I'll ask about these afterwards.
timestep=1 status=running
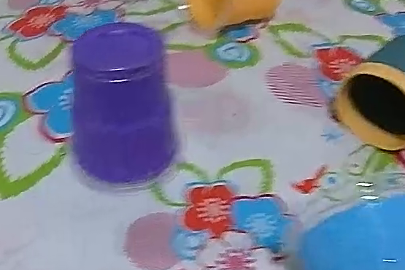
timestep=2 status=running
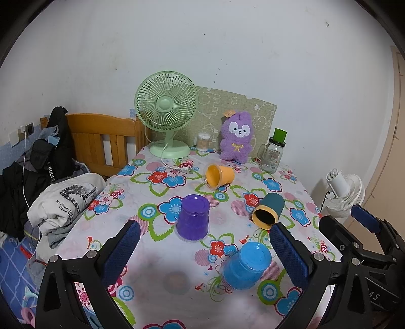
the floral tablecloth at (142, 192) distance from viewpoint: 407 mm.
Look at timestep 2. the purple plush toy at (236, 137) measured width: 129 mm.
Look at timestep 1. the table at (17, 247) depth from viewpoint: 223 mm.
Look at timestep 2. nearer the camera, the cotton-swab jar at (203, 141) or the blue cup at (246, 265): The blue cup.
